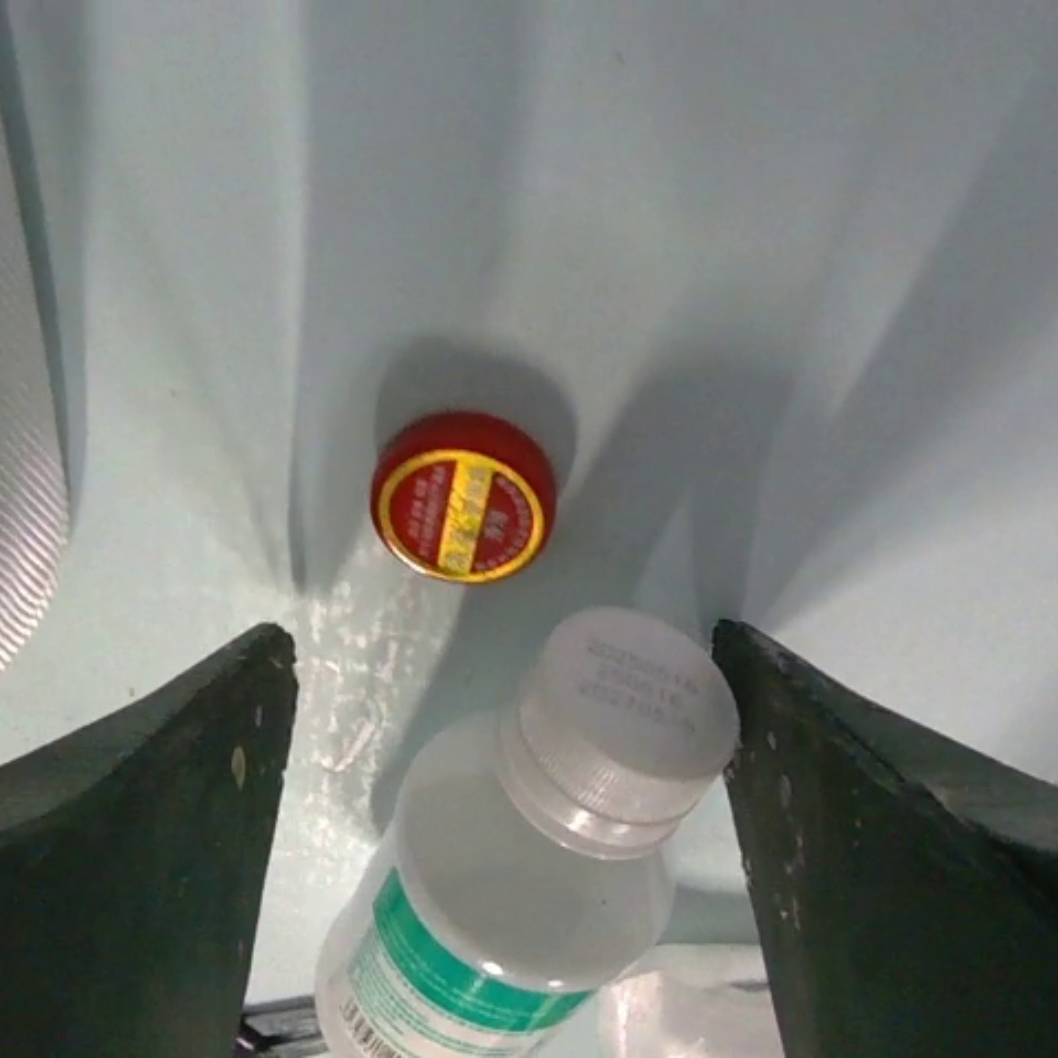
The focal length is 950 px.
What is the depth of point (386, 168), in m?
0.110
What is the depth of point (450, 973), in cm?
12.6
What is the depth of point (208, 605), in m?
0.158
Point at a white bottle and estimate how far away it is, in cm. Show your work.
Position in the image: (505, 913)
Edges: (401, 791), (667, 921)
Span in pixels = sqrt((667 - 401)^2 + (921 - 791)^2) = 296 px
Physical span: about 4.2 cm
Distance from the camera = focal length * physical span / span in pixels = 950 * 4.2 / 296 = 13.5 cm
